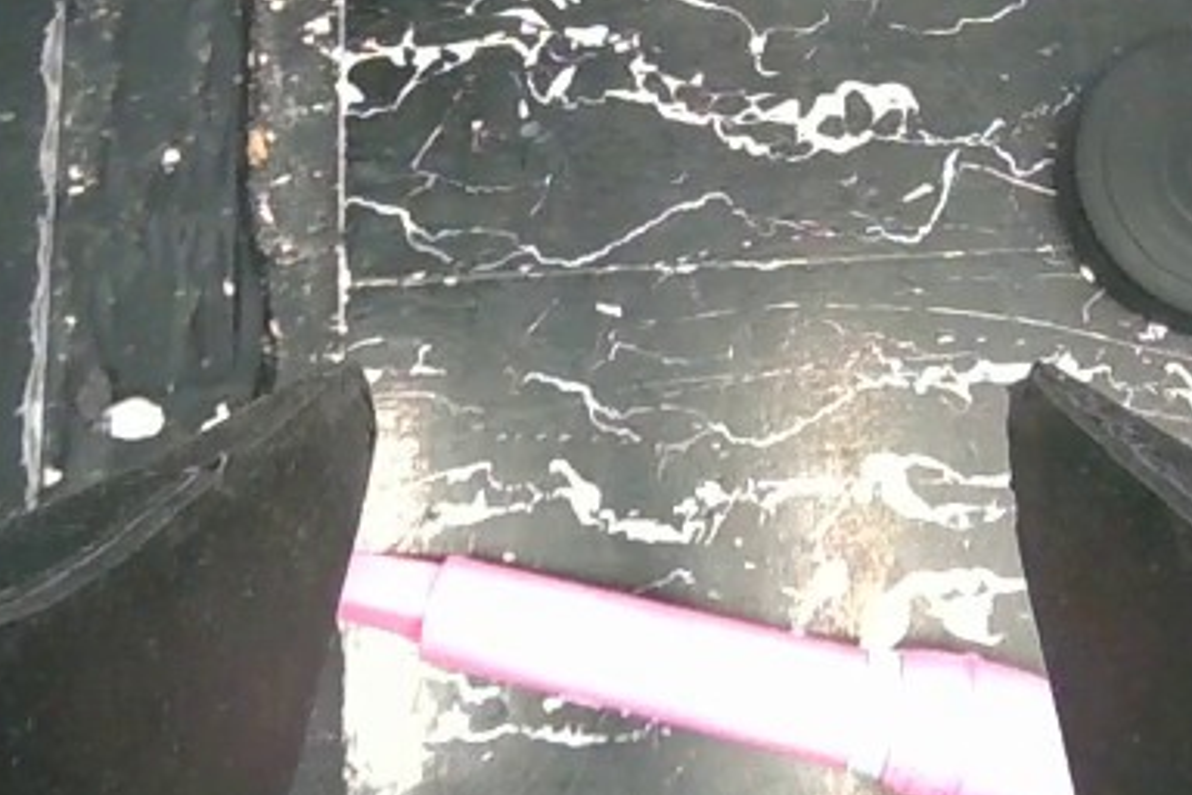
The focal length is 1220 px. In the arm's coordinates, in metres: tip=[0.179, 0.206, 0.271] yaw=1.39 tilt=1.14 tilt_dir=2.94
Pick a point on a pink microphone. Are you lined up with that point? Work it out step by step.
Pink microphone: at (954, 731)
Where the gripper would land if it went straight down: (660, 506)
Gap right in the picture ≈ 0.083 m
Gap up in the picture ≈ -0.065 m
Picture right, in the arm's axes = (cos(yaw), sin(yaw)) = (cos(1.39), sin(1.39)) = (0.180, 0.984)
Picture up, in the arm's axes = (-sin(yaw), cos(yaw)) = (-0.984, 0.180)
Move = gap right × picture right + gap up × picture up = 0.083 × (0.180, 0.984) + (-0.065) × (-0.984, 0.180) = (0.079, 0.070) m
Goal = tip + move = (0.179, 0.206) + (0.079, 0.070) = (0.258, 0.276) m
Distance to move = √(0.079² + 0.070²) = 0.106 m
Lined up (within 0.02 m)? 0.106 ≥ 0.02, so no
